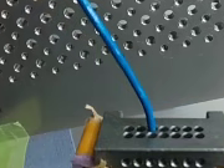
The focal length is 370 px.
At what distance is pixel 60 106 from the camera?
14.64 inches

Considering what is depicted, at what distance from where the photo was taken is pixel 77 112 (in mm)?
375

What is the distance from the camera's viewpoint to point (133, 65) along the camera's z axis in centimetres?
34.1

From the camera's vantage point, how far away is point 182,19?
0.313 metres

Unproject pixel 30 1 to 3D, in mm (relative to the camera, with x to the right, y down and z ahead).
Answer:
(-65, -66, 313)

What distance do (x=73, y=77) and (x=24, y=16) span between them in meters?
0.070

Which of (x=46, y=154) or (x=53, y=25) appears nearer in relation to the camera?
(x=53, y=25)

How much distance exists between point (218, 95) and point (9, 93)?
0.198 m

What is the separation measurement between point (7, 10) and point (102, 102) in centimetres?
11.9

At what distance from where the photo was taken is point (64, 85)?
35.8 cm

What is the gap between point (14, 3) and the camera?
31.6 centimetres

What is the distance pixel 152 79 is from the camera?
34.9cm

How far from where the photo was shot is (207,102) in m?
0.361

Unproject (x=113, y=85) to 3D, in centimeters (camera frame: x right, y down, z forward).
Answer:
(0.2, 0.1, 35.5)

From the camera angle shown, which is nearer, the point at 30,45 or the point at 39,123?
the point at 30,45

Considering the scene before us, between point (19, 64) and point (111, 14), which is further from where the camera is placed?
point (19, 64)

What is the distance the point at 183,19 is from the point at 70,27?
96mm
